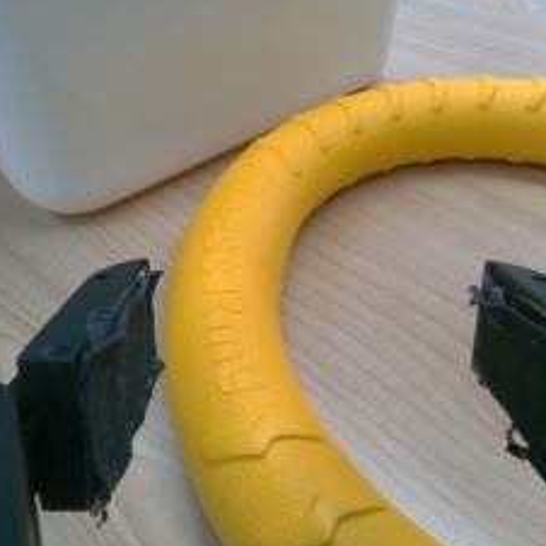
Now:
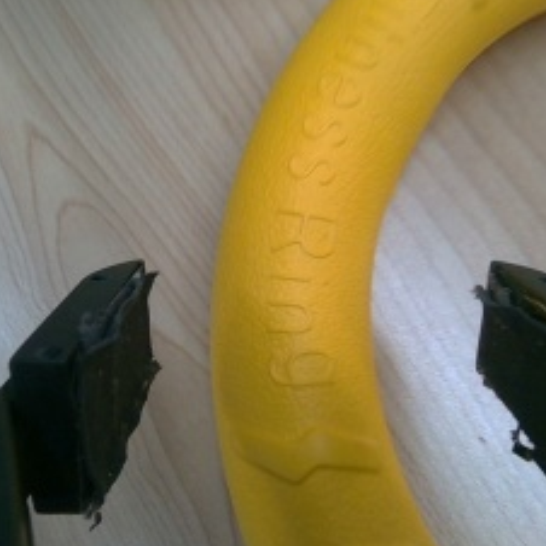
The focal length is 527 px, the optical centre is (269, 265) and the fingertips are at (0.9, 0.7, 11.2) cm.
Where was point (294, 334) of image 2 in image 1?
[230, 359]
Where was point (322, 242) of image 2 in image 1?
[236, 303]
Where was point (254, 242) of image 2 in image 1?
[188, 314]
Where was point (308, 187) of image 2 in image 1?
[217, 275]
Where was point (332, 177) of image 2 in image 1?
[231, 268]
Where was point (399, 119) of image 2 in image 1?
[269, 235]
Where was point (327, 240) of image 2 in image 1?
[239, 302]
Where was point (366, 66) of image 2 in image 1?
[237, 209]
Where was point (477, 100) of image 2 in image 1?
[322, 242]
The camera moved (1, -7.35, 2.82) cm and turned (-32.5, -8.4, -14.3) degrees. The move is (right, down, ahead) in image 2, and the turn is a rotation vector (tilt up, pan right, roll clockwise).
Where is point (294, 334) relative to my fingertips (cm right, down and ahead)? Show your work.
Same point in image 1: (230, 359)
Lens distortion: small
With the camera's turn undone = (230, 359) rotated by (32.5, 8.4, 14.3) degrees = (325, 47)
Shift in y = 47 − 334 = -287 px
Pixels from centre = 47 − 265 = -218 px
Depth = (focal length × move down − pixels from centre × move ahead) ÷ shift = (527 × (-7.35) − (-218) × 2.82) ÷ (-287) = (-3873.45 − (-614.76)) ÷ (-287) = -3258.69 ÷ (-287) = 11.4 cm
Right of the camera = (x − centre x) × depth ÷ focal length = (294 − 269) × 11.4 ÷ 527 = 0.5 cm
Down from the camera = (y − centre y) × depth ÷ focal length = (334 − 265) × 11.4 ÷ 527 = 1.5 cm
Offset = (right, down, depth) − fingertips = (0.5, 1.5, 11.4) − (0.9, 0.7, 11.2) = (-0.4, 0.8, 0.2) cm
Between the fingers? yes
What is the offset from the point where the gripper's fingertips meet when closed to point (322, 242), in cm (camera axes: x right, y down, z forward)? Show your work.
Same point in image 1: (236, 303)
Lens distortion: small
With the camera's turn undone = (236, 303) rotated by (32.5, 8.4, 14.3) degrees = (348, -17)
Shift in y = -17 − 242 = -259 px
Pixels from centre = -17 − 265 = -282 px
Depth = (focal length × move down − pixels from centre × move ahead) ÷ shift = (527 × (-7.35) − (-282) × 2.82) ÷ (-259) = (-3873.45 − (-795.24)) ÷ (-259) = -3078.21 ÷ (-259) = 11.9 cm
Right of the camera = (x − centre x) × depth ÷ focal length = (322 − 269) × 11.9 ÷ 527 = 1.2 cm
Down from the camera = (y − centre y) × depth ÷ focal length = (242 − 265) × 11.9 ÷ 527 = -0.5 cm
Offset = (right, down, depth) − fingertips = (1.2, -0.5, 11.9) − (0.9, 0.7, 11.2) = (0.3, -1.2, 0.7) cm
Between the fingers? maybe
